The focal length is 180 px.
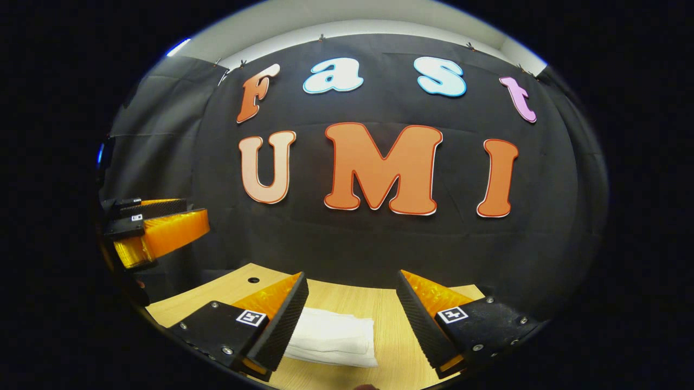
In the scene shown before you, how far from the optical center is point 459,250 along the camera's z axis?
0.512 metres

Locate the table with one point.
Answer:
[390,354]

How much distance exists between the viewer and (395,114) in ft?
1.556

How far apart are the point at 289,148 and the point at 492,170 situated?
2.334ft

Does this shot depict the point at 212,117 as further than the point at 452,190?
Yes

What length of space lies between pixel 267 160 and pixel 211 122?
0.606 m

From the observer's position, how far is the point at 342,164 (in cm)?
53.7

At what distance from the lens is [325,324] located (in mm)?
373

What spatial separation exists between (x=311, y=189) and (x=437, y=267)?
570 millimetres

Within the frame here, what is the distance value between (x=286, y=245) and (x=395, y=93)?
77.4cm

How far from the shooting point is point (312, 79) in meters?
0.513

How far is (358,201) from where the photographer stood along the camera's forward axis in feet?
1.814

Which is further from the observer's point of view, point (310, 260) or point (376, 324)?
point (310, 260)

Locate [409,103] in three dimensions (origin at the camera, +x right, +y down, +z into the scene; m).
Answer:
(0.196, -0.352, 0.456)

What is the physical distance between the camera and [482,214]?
1.512ft

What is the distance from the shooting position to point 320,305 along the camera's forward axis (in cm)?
51.9

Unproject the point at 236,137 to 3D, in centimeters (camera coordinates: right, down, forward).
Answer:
(-52.1, -32.5, 63.8)

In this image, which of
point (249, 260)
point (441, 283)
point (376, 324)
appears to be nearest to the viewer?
point (376, 324)
